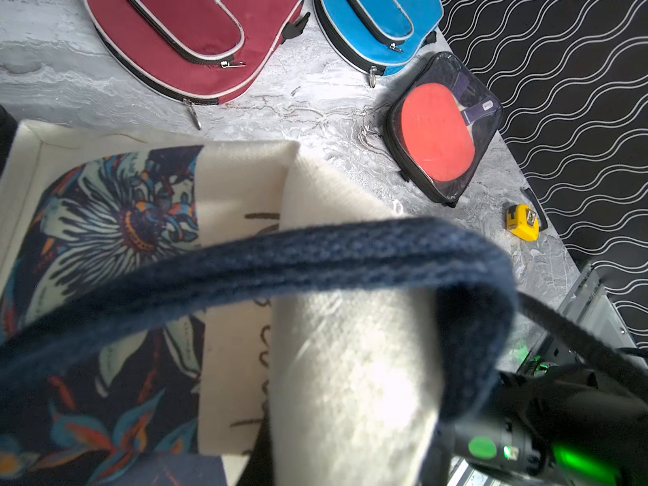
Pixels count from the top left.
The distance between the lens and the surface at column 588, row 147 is 53 centimetres.
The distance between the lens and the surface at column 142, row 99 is 28 centimetres.
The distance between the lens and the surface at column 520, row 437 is 20 centimetres.
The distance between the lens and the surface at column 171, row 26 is 28 centimetres.
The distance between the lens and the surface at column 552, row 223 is 63 centimetres.
